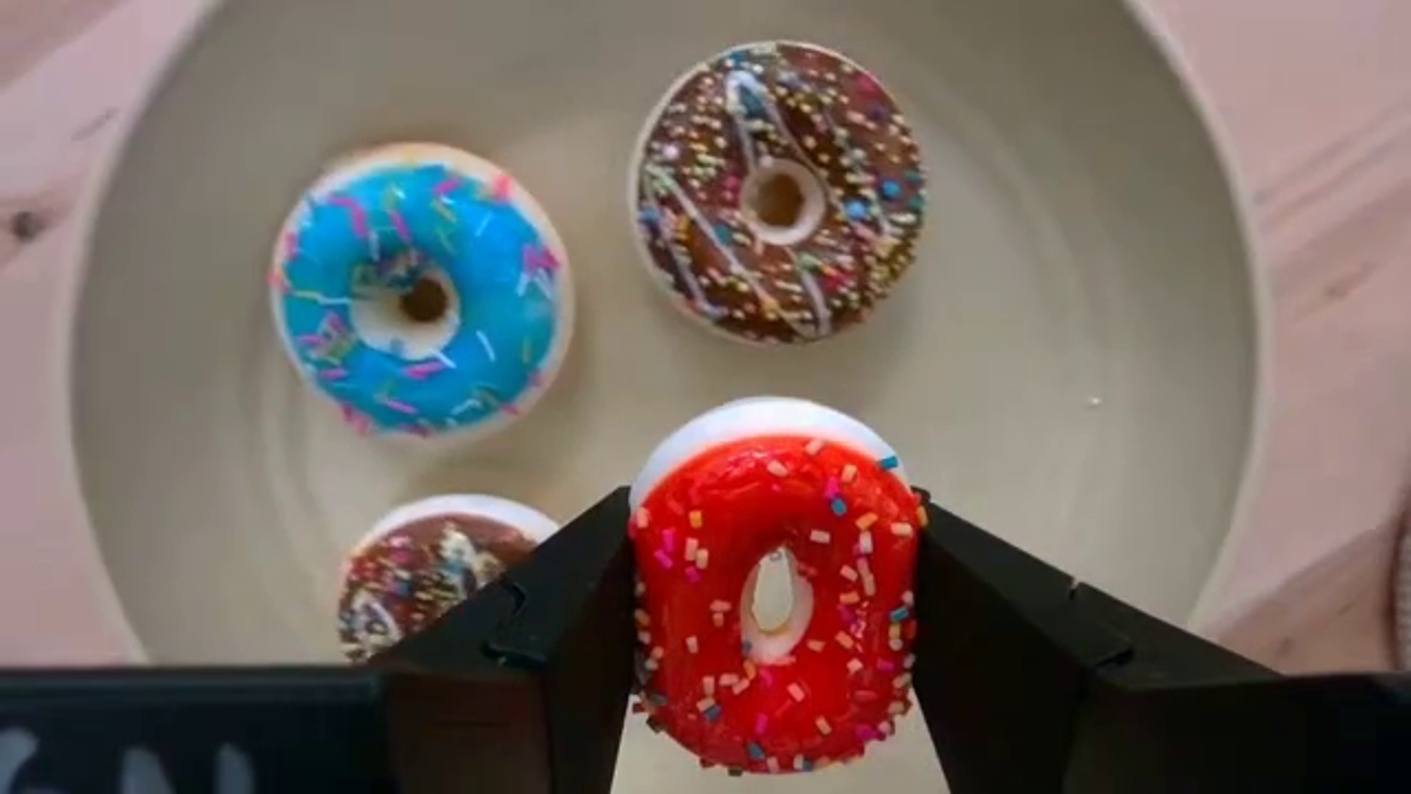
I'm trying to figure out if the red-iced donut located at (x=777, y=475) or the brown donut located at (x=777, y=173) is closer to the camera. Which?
The red-iced donut

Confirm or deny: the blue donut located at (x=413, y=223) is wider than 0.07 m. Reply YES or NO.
NO

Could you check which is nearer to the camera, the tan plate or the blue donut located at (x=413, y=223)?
The blue donut

